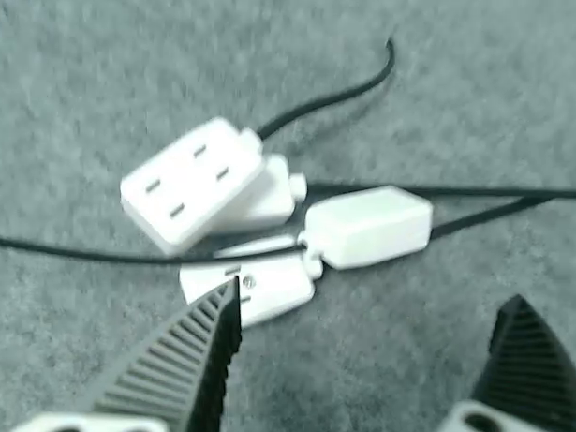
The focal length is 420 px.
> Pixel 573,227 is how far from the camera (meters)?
Around 0.212 m
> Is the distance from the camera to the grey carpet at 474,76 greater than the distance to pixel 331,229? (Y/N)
Y
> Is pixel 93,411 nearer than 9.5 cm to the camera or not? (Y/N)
Y
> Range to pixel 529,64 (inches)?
Around 8.9 in
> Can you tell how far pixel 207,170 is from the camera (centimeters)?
Around 14.7 cm
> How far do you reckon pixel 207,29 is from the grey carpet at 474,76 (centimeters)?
Around 13.2 cm
